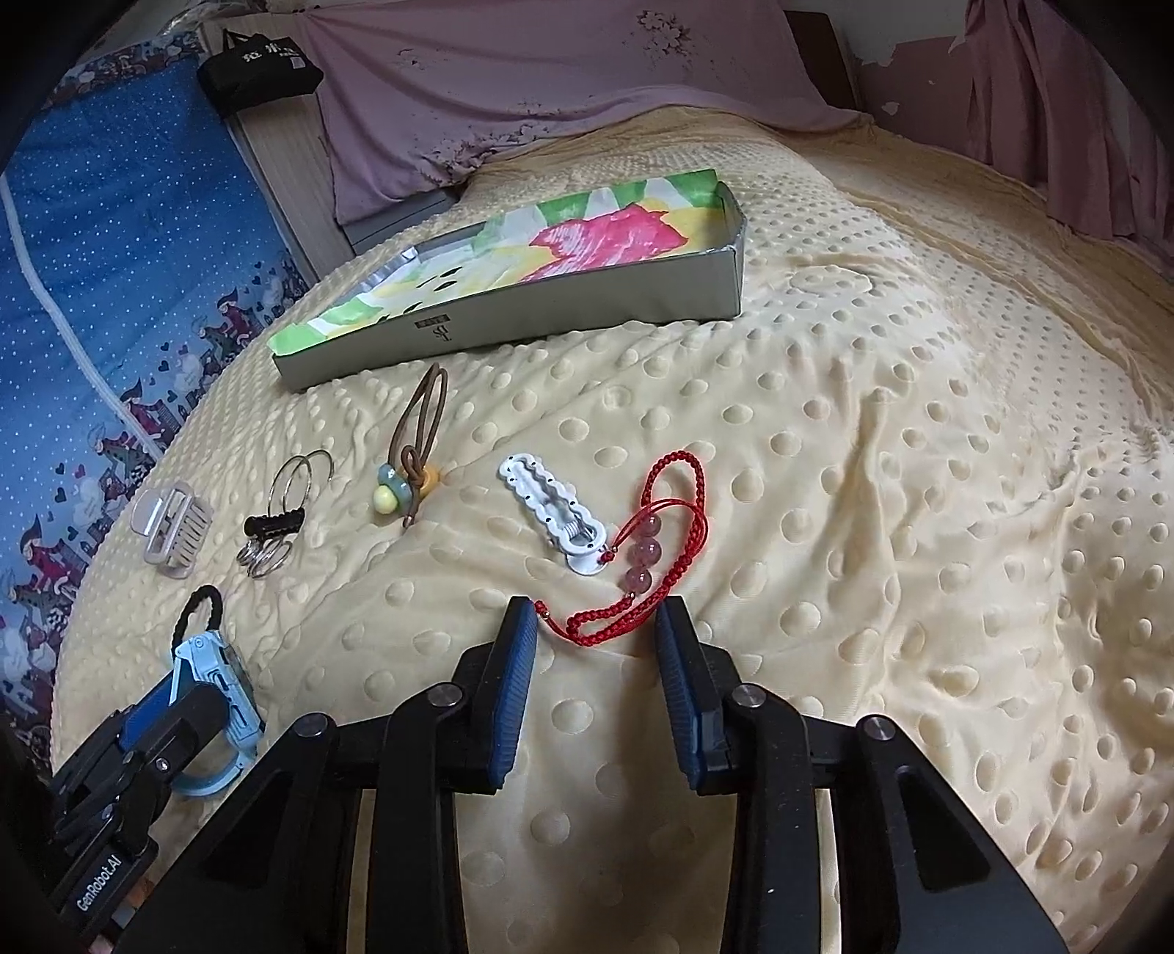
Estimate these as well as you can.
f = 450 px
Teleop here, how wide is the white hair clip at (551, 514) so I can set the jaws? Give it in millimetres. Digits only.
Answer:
14
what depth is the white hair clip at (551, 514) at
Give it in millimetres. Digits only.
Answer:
136
